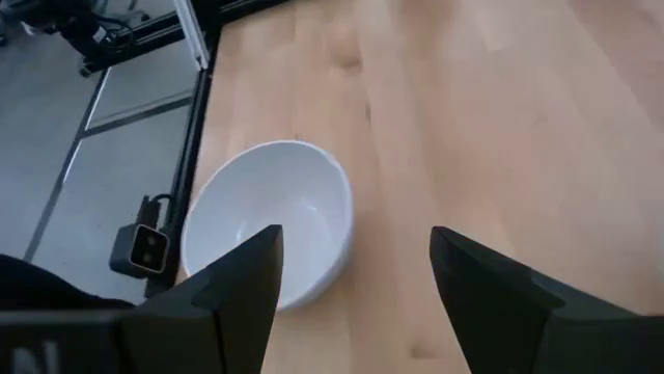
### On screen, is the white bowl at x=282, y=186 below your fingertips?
no

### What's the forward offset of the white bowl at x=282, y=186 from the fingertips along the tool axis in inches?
around 8 inches

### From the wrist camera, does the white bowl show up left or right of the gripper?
left

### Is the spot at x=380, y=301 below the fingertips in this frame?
yes

